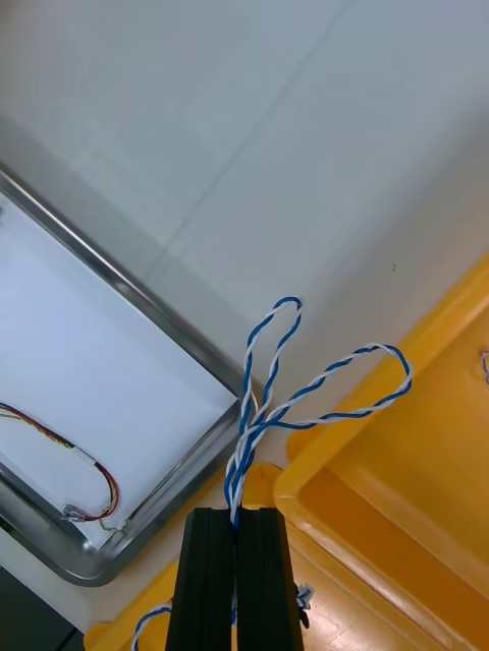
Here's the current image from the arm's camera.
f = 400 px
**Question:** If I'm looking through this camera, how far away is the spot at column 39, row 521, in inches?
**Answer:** The spot at column 39, row 521 sits about 14.4 in away.

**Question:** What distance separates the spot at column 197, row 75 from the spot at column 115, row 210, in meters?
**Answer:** That's roughly 0.114 m.

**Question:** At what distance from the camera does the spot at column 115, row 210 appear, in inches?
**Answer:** 12.3 in, roughly.

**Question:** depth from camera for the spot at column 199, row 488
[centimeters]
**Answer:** I'd say 31.6 cm.

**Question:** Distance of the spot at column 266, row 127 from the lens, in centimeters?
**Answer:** It's about 28.4 cm away.

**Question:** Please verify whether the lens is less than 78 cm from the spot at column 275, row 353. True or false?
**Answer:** true

